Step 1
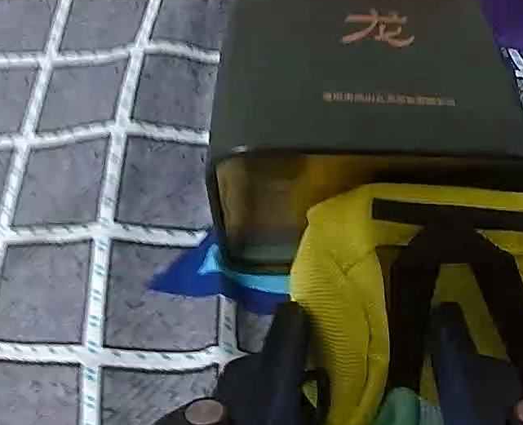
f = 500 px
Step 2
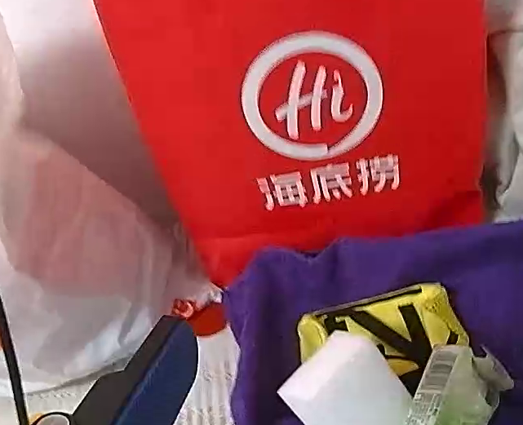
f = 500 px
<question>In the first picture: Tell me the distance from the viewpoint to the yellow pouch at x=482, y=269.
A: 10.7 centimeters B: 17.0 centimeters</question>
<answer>A</answer>
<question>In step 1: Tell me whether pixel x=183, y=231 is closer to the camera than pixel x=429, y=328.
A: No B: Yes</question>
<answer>A</answer>
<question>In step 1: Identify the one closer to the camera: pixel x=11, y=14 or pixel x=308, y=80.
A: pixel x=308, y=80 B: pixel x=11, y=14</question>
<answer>A</answer>
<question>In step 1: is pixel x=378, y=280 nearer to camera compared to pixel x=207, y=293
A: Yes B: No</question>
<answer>A</answer>
